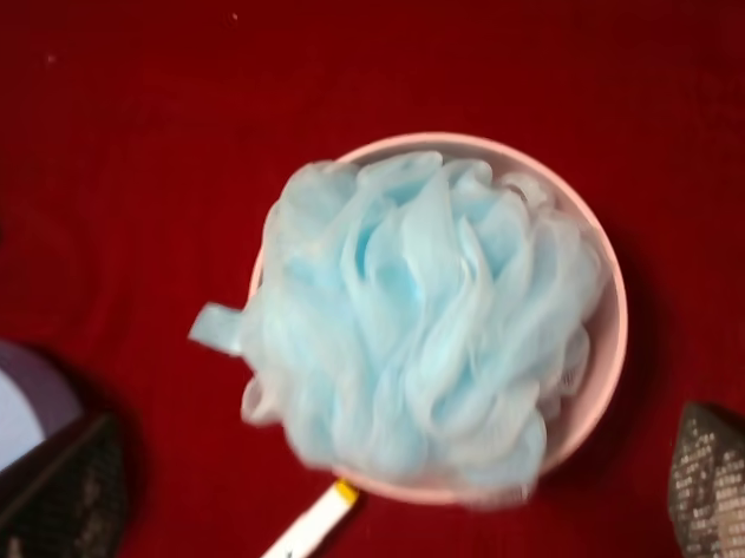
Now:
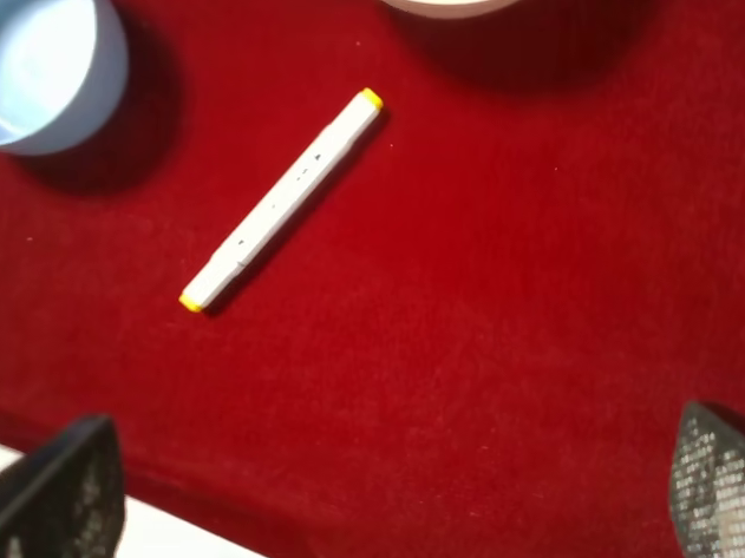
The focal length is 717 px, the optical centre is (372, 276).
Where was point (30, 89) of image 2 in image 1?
out of view
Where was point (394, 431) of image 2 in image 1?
out of view
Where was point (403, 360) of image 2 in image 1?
out of view
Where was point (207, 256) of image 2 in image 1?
out of view
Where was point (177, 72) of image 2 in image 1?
[135, 445]
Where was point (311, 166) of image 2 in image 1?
out of view
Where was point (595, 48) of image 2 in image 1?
[589, 447]
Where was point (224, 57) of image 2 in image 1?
[186, 431]
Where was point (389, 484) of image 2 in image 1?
out of view
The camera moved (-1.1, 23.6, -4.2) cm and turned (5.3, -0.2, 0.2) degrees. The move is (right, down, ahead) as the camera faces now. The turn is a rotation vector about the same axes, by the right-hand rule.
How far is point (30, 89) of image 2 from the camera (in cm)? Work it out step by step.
Same point in image 1: out of view, so can't triangulate
Depth ≈ 41.3 cm
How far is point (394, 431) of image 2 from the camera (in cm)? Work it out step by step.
Same point in image 1: out of view, so can't triangulate
Depth ≈ 39.1 cm
